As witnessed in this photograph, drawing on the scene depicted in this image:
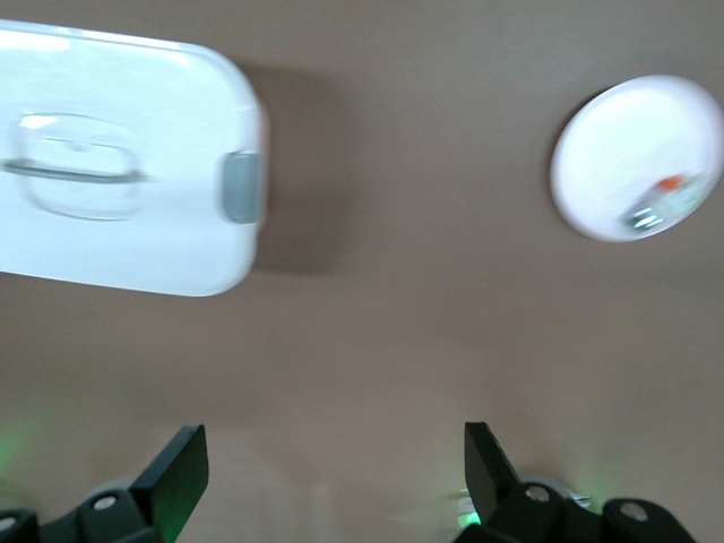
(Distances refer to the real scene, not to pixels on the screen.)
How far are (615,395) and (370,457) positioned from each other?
1.237 feet

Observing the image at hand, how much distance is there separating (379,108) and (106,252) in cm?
34.5

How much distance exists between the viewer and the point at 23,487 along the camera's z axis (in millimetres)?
762

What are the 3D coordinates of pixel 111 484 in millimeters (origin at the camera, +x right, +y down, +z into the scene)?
(-436, 364, 746)

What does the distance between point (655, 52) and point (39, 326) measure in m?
0.90

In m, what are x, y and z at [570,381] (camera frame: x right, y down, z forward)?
(0.296, 0.156, 0.625)

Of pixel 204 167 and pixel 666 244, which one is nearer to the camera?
pixel 204 167

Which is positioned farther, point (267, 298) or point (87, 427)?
point (87, 427)

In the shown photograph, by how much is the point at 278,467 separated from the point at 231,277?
40.6 centimetres

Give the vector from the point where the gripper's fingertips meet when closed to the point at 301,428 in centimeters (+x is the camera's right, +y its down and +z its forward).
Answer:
(-8.8, 18.2, 51.8)

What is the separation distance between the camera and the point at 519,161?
0.54 metres

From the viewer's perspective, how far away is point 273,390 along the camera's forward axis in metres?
0.66

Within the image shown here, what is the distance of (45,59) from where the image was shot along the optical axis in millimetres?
393

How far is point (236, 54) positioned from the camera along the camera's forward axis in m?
0.52

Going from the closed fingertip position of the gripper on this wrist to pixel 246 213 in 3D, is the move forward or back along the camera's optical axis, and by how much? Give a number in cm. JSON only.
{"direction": "forward", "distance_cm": 25.9}

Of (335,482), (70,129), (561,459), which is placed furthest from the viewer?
(335,482)

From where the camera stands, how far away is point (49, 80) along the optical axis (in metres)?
0.40

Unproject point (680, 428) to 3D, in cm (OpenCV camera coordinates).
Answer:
(46.4, 22.7, 63.6)

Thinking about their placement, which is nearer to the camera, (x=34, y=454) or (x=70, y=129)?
(x=70, y=129)

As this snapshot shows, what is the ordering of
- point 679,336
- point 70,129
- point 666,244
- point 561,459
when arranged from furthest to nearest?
point 561,459
point 679,336
point 666,244
point 70,129

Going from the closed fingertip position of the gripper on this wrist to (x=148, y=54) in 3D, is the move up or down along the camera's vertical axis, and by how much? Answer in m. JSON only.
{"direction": "up", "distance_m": 0.254}

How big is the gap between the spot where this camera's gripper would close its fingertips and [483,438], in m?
0.06

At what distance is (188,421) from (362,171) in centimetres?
47.9

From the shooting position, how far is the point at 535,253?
570 millimetres

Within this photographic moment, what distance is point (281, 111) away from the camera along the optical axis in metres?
0.54

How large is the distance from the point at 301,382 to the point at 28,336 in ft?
1.40

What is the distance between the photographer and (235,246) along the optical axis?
437 millimetres
